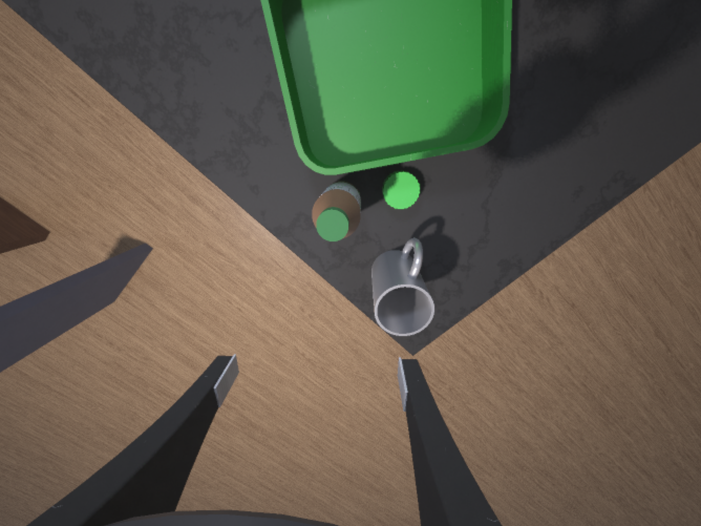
how far away is the mug near (404,301) from the camera in this shot
Tell me briefly. 399 millimeters, roughly.
what depth is the bin near (389,67) at
Tell me briefly. 330 millimeters, roughly.
Looking at this photo, what's the depth of the bottle near (334,216)? Tell me briefly. That's 259 millimeters.
